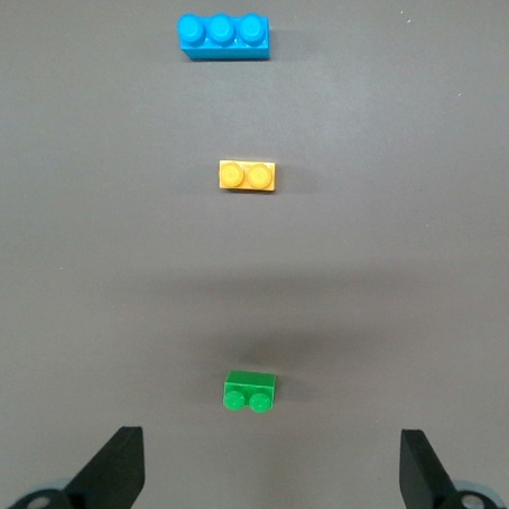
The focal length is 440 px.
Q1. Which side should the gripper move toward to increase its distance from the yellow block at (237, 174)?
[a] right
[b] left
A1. [a]

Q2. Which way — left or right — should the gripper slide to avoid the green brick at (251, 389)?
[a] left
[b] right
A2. [b]

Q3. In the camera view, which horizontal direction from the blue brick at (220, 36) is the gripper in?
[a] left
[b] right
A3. [b]

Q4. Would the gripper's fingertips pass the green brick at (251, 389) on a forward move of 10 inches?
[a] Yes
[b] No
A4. [b]

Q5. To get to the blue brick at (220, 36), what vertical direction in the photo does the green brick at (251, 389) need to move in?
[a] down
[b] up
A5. [b]

